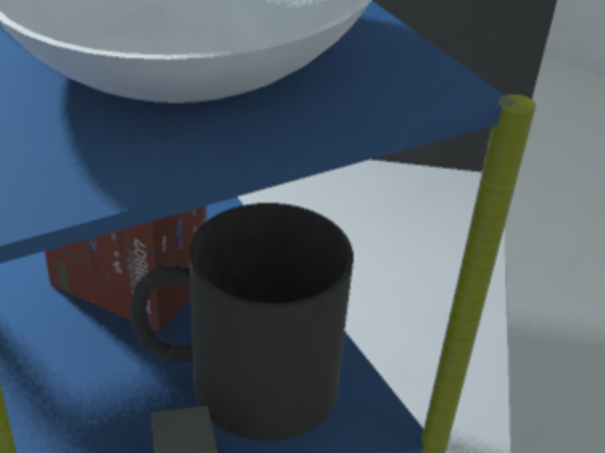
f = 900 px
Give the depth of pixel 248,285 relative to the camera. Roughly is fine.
About 0.57 m.
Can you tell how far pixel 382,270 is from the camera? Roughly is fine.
About 1.03 m.
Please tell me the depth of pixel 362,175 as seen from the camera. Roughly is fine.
About 1.17 m.
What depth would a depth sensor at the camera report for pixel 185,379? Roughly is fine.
About 0.57 m.
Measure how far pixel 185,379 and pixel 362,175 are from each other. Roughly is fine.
About 0.64 m.
